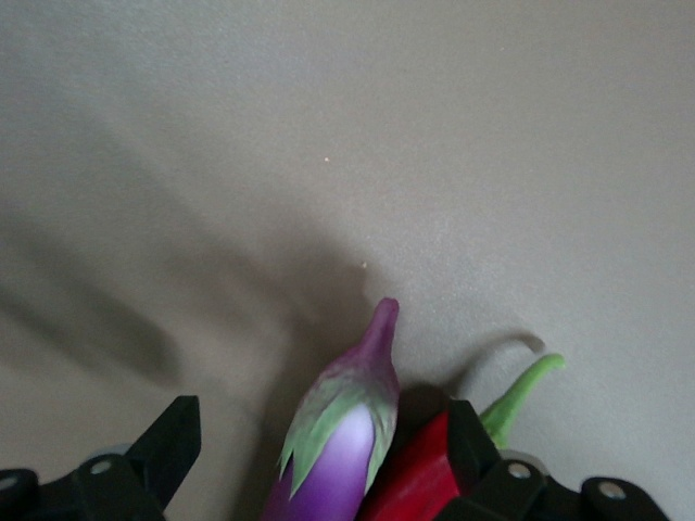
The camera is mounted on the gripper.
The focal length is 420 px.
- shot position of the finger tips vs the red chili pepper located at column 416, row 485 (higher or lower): higher
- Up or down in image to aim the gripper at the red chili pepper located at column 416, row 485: down
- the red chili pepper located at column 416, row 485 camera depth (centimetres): 16.7
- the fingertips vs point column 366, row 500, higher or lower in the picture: higher
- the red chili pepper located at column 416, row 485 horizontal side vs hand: right
